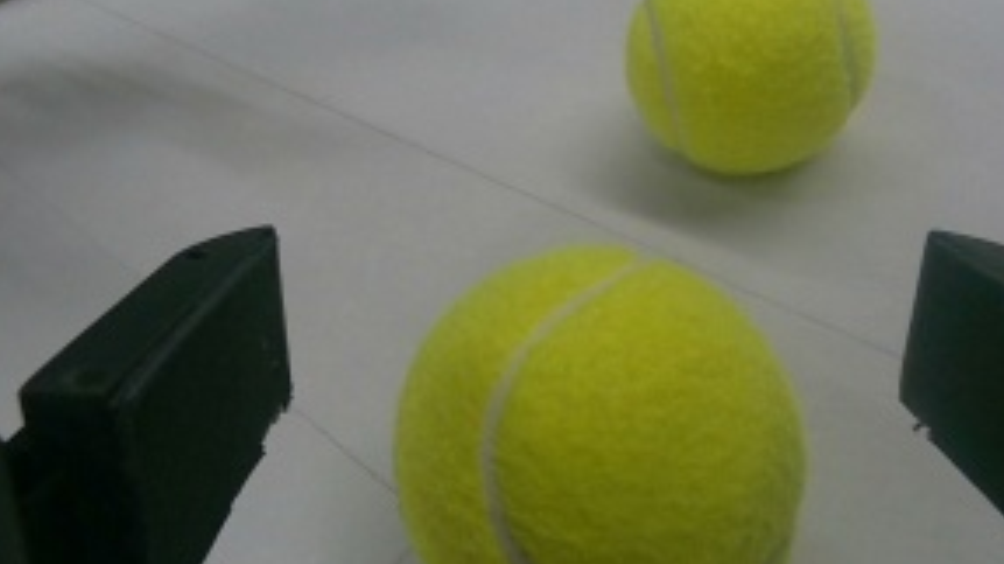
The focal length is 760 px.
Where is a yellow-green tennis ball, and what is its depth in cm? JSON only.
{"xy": [599, 429], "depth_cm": 10.7}
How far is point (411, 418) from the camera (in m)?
0.12
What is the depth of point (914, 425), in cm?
16.1
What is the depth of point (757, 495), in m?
0.11
